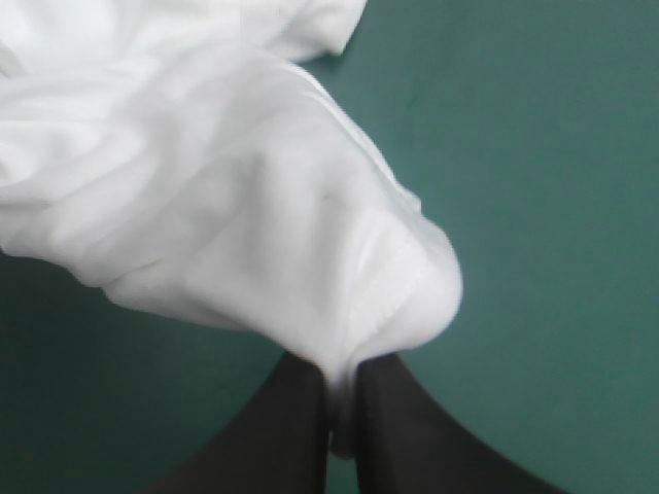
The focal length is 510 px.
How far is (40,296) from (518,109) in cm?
31.8

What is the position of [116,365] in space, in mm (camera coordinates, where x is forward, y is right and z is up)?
(306, -126, -85)

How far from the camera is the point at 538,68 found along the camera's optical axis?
1.109 ft

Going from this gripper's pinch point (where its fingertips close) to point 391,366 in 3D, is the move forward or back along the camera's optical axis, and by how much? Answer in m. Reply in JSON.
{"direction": "back", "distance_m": 0.028}

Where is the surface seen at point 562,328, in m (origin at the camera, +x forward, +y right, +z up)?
(0.337, 0.154, -0.069)

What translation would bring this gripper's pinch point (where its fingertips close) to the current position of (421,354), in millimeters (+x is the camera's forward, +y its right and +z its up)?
(204, 58, -52)

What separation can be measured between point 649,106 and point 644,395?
0.635 ft

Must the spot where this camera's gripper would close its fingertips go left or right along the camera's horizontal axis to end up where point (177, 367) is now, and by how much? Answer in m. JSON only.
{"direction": "left", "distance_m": 0.092}

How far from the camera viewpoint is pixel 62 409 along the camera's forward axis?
0.992 feet

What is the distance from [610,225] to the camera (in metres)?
0.34

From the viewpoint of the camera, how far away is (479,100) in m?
0.33

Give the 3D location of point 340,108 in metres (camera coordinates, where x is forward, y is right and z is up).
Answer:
(0.324, 0.008, 0.073)

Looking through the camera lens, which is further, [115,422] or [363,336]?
[115,422]

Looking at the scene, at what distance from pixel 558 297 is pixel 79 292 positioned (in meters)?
0.30

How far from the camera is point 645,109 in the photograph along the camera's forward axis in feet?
1.14

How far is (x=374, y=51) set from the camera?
1.071 ft

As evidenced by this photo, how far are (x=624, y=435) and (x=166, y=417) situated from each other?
29.4cm

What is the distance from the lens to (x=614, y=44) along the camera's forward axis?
344 mm

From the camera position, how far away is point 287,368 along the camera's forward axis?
9.5 cm

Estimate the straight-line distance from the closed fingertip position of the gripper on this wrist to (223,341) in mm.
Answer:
203

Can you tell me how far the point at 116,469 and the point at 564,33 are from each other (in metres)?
0.39

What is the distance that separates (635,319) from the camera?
1.121 feet

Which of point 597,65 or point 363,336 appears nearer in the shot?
point 363,336

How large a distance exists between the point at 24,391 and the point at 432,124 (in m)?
0.30
